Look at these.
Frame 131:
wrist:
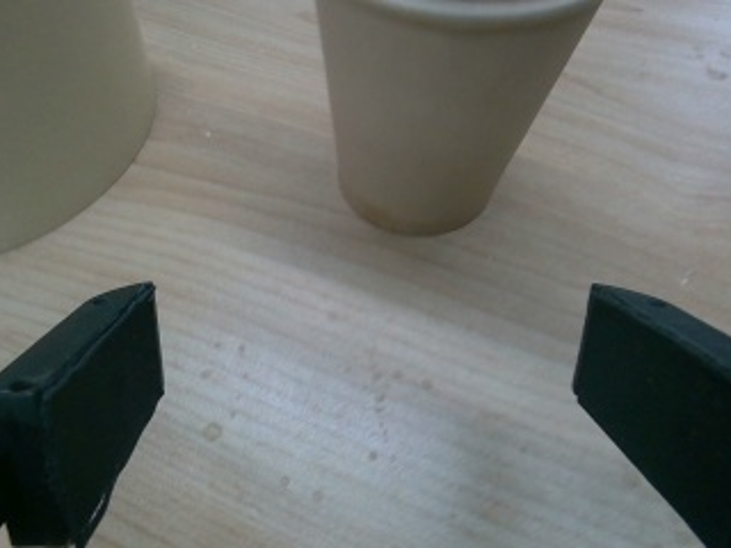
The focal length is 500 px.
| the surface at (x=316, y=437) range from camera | 5.2 inches |
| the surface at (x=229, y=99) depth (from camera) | 7.7 inches |
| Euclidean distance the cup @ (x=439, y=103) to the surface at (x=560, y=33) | 1.1 inches |
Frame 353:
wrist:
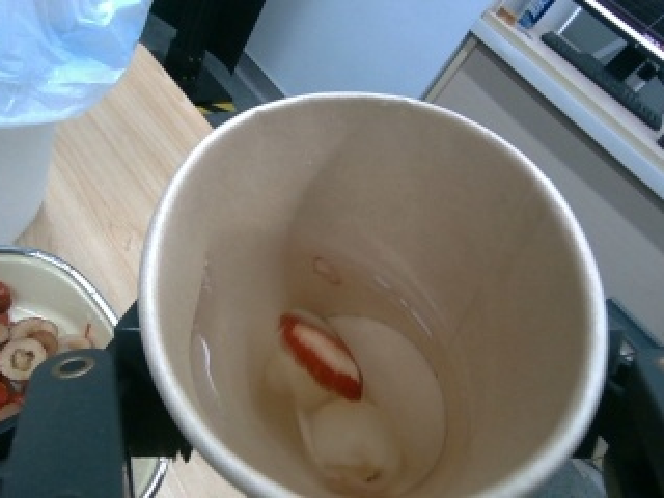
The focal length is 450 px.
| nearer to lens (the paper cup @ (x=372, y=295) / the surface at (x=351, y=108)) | the surface at (x=351, y=108) |
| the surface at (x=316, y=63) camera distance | 65.4 inches |
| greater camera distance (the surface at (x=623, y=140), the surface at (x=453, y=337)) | the surface at (x=623, y=140) |
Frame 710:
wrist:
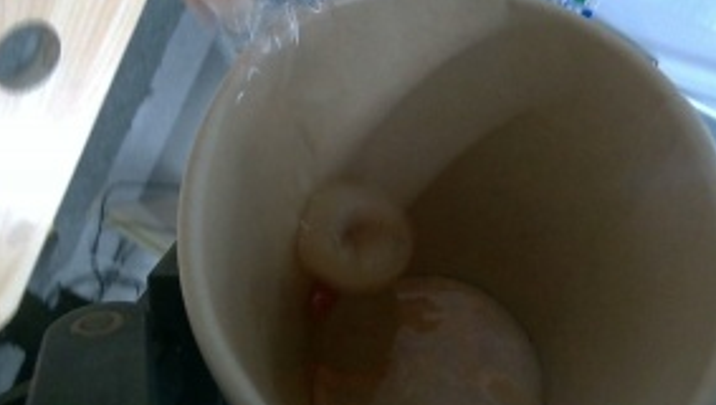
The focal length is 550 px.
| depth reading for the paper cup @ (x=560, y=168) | 4.2 inches |
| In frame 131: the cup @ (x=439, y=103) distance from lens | 4.5 inches |
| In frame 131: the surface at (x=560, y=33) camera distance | 4.1 inches |
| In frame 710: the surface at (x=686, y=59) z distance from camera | 59.2 inches |
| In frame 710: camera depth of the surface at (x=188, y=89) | 67.3 inches |
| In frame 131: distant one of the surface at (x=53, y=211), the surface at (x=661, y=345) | the surface at (x=53, y=211) |
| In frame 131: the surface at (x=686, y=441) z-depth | 3.0 inches |
